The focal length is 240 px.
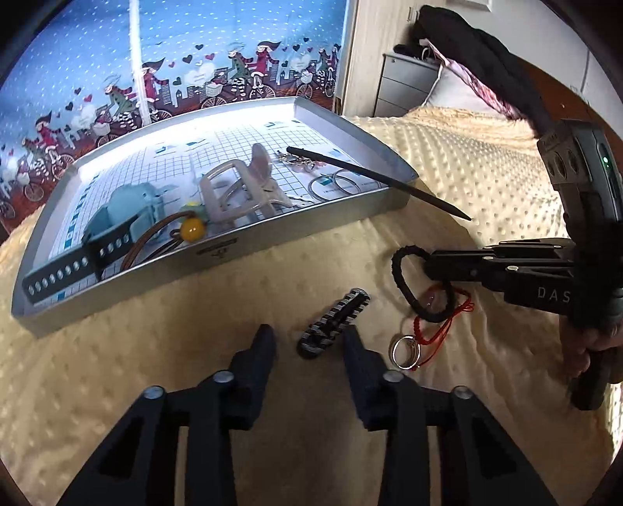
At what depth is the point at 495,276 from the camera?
0.108 meters

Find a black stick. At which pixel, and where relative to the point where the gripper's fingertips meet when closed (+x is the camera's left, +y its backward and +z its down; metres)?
(373, 176), offset (-0.048, -0.027, -0.103)

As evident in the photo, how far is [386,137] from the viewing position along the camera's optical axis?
0.283m

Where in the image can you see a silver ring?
(404, 351)

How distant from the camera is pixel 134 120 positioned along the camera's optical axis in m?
0.466

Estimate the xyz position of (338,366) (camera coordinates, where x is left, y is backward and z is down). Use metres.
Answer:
(-0.016, -0.116, 0.049)

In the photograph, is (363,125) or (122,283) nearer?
(122,283)

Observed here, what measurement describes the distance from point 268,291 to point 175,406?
0.085 meters

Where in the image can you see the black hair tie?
(408,283)

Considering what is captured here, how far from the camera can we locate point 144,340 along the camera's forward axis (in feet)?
0.357

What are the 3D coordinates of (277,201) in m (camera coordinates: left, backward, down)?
(0.020, -0.154, -0.046)

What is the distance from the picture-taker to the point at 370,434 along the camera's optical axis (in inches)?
3.76

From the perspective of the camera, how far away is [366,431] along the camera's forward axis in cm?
9.6

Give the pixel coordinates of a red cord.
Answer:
(445,326)

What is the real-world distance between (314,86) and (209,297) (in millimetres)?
980

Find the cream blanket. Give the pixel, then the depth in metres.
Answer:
(116,370), 0.094 metres

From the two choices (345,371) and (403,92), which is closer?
(345,371)

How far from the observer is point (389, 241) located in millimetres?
171

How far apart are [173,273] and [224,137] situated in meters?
0.208

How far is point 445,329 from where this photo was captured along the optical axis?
135 mm

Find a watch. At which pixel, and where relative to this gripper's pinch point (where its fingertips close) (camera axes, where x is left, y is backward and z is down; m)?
(116, 218), offset (0.127, 0.012, -0.070)

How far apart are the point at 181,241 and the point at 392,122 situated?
1.214 ft

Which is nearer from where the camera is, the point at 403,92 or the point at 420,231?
the point at 420,231
